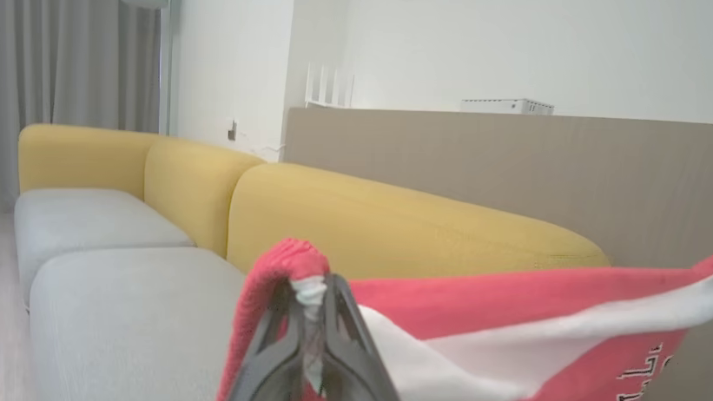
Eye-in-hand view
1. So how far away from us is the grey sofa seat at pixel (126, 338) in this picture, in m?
0.74 meters.
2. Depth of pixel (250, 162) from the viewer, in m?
1.60 meters.
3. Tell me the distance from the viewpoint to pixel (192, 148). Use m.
1.94 meters.
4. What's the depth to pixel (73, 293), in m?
0.92 meters.
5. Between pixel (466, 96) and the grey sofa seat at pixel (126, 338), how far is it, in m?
1.26 meters.
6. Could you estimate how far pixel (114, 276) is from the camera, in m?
1.03 meters.
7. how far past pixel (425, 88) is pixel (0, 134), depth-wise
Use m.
1.03 meters.
